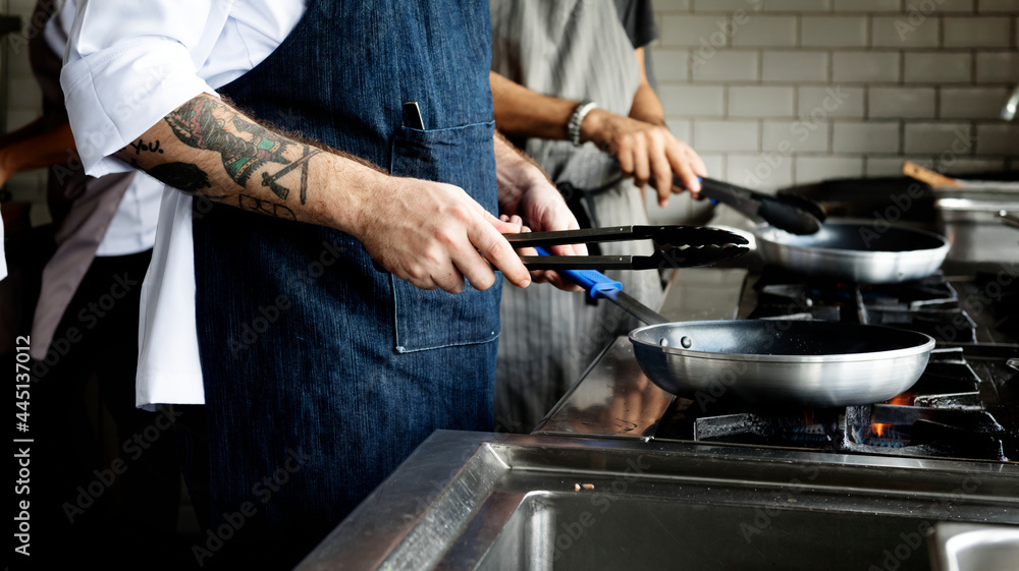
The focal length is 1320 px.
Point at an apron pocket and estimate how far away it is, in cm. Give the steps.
Position in the image: (479, 182)
Opposite edges: (442, 345), (452, 127)
Size in pixels = √((452 - 442)² + (345 - 127)²) = 218 px
True size ≈ 20.6 cm
Distance = focal length · true size / size in pixels = 1320 · 20.6 / 218 = 124.7 cm
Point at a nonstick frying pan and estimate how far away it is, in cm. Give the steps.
Position in the image: (770, 356)
Opposite edges: (566, 274), (917, 375)
Size in pixels = √((917 - 566)² + (375 - 274)²) = 365 px
True size ≈ 28.9 cm
Distance = focal length · true size / size in pixels = 1320 · 28.9 / 365 = 104.5 cm
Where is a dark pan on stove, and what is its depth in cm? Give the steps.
Position in the image: (855, 252)
Opposite edges: (757, 246), (945, 254)
Size in pixels = √((945 - 757)² + (254 - 246)²) = 188 px
True size ≈ 23.3 cm
Distance = focal length · true size / size in pixels = 1320 · 23.3 / 188 = 163.6 cm
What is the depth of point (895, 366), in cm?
101.6
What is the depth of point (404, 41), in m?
1.194
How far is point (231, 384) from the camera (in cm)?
121.9
